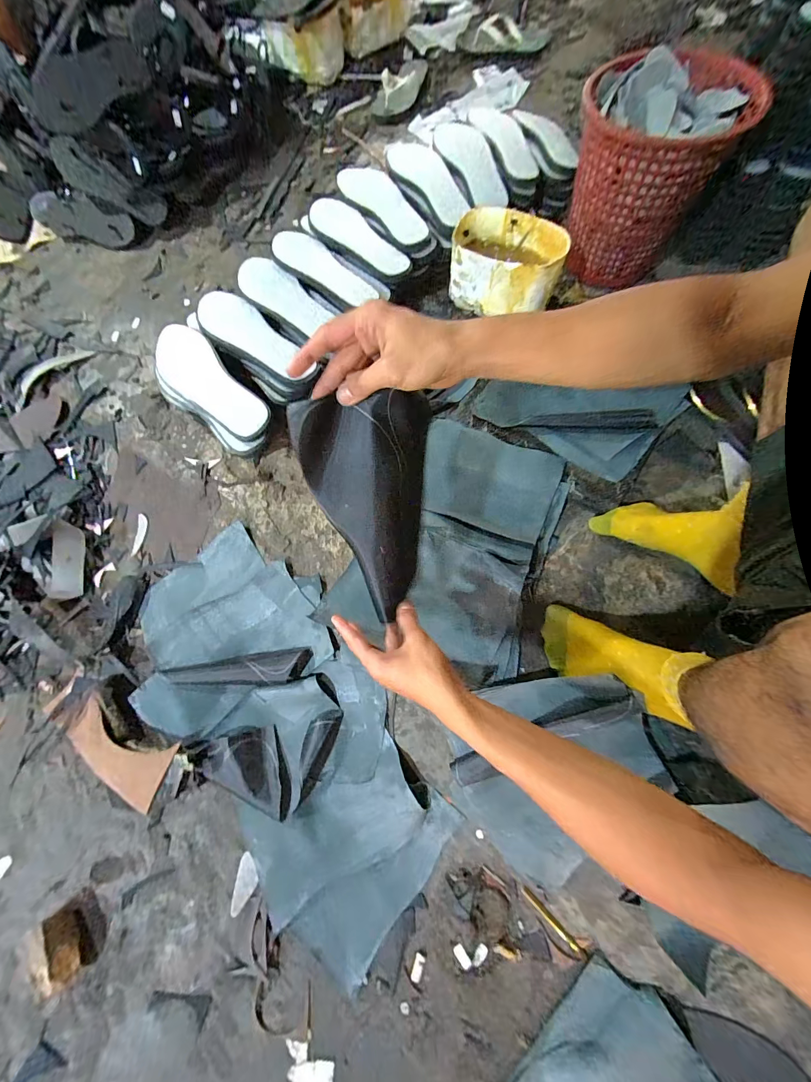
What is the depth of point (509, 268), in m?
0.638
